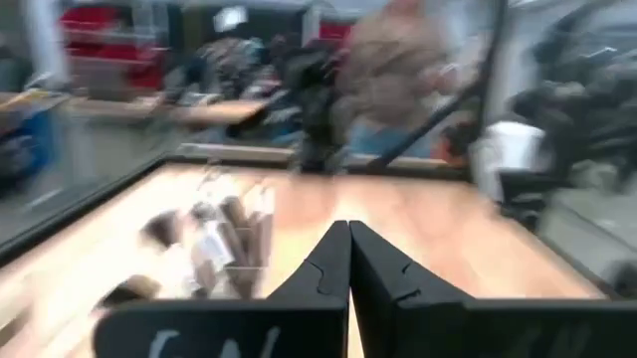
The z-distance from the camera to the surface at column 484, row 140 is 724 millimeters.
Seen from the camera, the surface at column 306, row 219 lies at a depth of 532 millimeters.
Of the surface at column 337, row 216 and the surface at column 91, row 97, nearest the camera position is the surface at column 337, row 216.
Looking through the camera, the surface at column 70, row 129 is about 2522 millimeters away.
